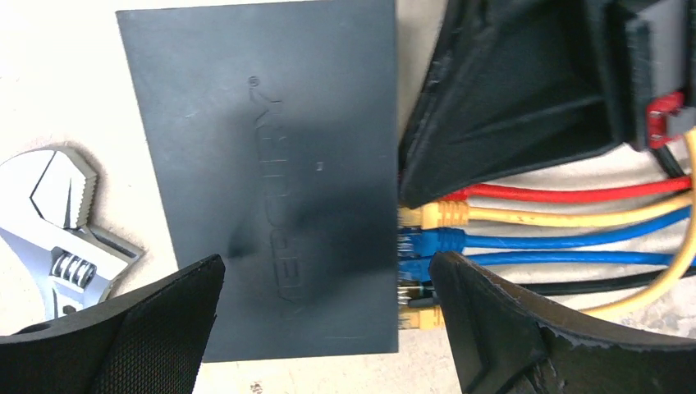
### Tell me the distance between the spot at column 11, row 144 and the switch at column 272, row 164. Give it in inches. A rough figure will do. Digits only.
5

### If you measured from the camera, would the spot at column 157, row 31 or the spot at column 11, row 144 be closer?
spot at column 157, row 31

### Depth estimate for the switch at column 272, row 164, please. Give it in inches. A rough figure will do. Digits only.
6

### Estimate the distance from the camera to the adjustable wrench at column 57, row 231. Give it in inches. A rough figure will do. Digits only.
6

### Check which of the spot at column 187, row 200 and the spot at column 238, row 350 is farther from the camera.
spot at column 238, row 350

### Depth to the spot at column 39, row 64, please. Give it in inches. A rough figure will do. Digits only.
6

